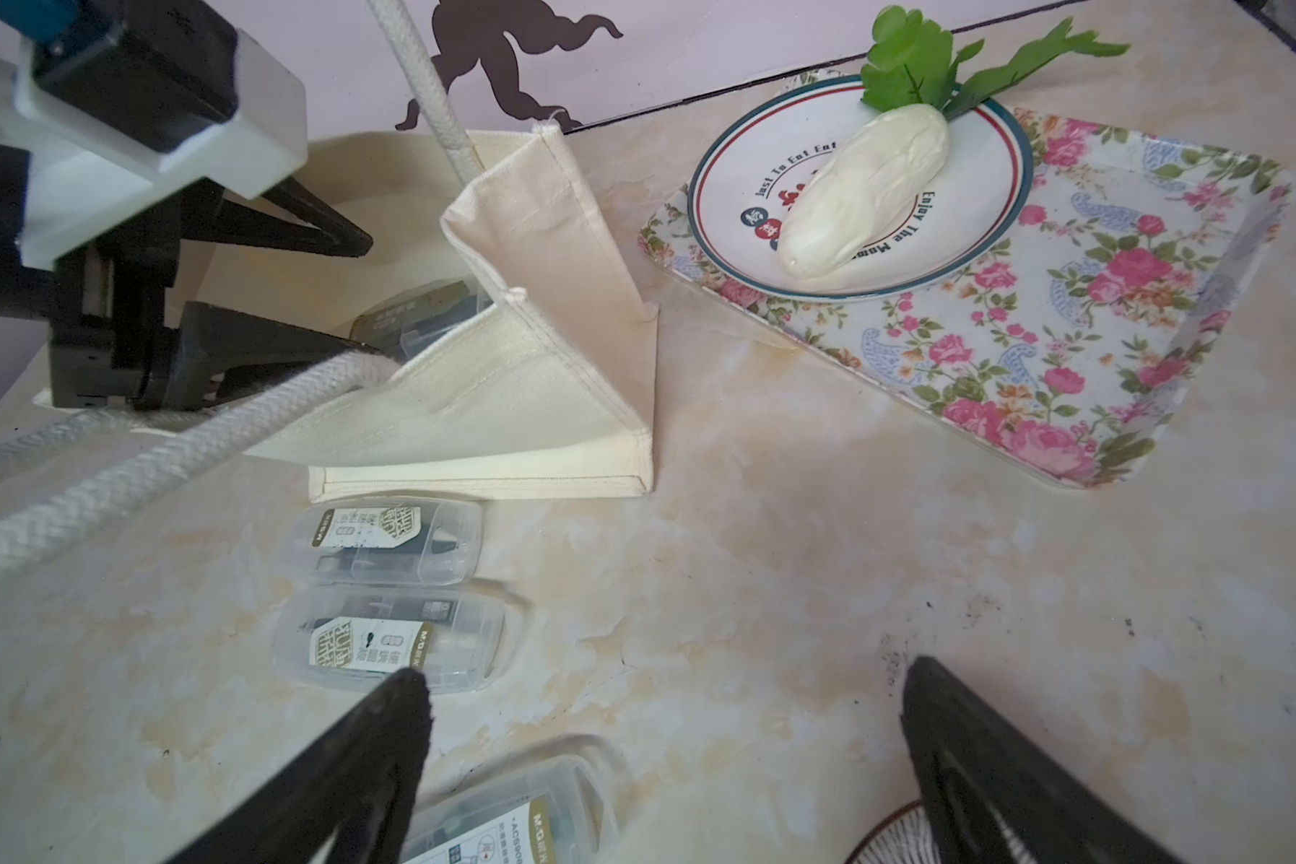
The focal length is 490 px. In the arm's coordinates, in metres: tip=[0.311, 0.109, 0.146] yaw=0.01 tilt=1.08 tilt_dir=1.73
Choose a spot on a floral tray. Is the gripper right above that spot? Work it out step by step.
Floral tray: pixel (1052, 350)
Going straight down, the gripper lands at: (754, 734)
Error right in the image ≈ 0.166 m
Error up in the image ≈ 0.154 m
Image right, in the arm's axes = (cos(yaw), sin(yaw)) = (cos(0.01), sin(0.01)) = (1.000, 0.010)
Image up, in the arm's axes = (-sin(yaw), cos(yaw)) = (-0.010, 1.000)
Move = error right * image right + error up * image up = 0.166 * (1.000, 0.010) + 0.154 * (-0.010, 1.000) = (0.164, 0.156) m
New position = tip + move = (0.311, 0.109) + (0.164, 0.156) = (0.475, 0.265) m
Length of the move = sqrt(0.164^2 + 0.156^2) = 0.226 m
Lined up (within 0.02 m)? 0.226 >= 0.02, so no
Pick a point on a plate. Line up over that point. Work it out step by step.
Plate: pixel (767, 154)
Going straight down, the gripper lands at: (754, 734)
Error right in the image ≈ 0.045 m
Error up in the image ≈ 0.339 m
Image right, in the arm's axes = (cos(yaw), sin(yaw)) = (cos(0.01), sin(0.01)) = (1.000, 0.010)
Image up, in the arm's axes = (-sin(yaw), cos(yaw)) = (-0.010, 1.000)
Move = error right * image right + error up * image up = 0.045 * (1.000, 0.010) + 0.339 * (-0.010, 1.000) = (0.042, 0.339) m
New position = tip + move = (0.311, 0.109) + (0.042, 0.339) = (0.353, 0.448) m
Length of the move = sqrt(0.042^2 + 0.339^2) = 0.342 m
Lined up to begin with (within 0.02 m)? 0.342 >= 0.02, so no
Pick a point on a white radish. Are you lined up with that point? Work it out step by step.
White radish: pixel (854, 203)
Going straight down, the gripper lands at: (754, 734)
Error right in the image ≈ 0.083 m
Error up in the image ≈ 0.227 m
Image right, in the arm's axes = (cos(yaw), sin(yaw)) = (cos(0.01), sin(0.01)) = (1.000, 0.010)
Image up, in the arm's axes = (-sin(yaw), cos(yaw)) = (-0.010, 1.000)
Move = error right * image right + error up * image up = 0.083 * (1.000, 0.010) + 0.227 * (-0.010, 1.000) = (0.081, 0.228) m
New position = tip + move = (0.311, 0.109) + (0.081, 0.228) = (0.392, 0.337) m
Length of the move = sqrt(0.081^2 + 0.228^2) = 0.242 m
Lined up (within 0.02 m)? 0.242 >= 0.02, so no
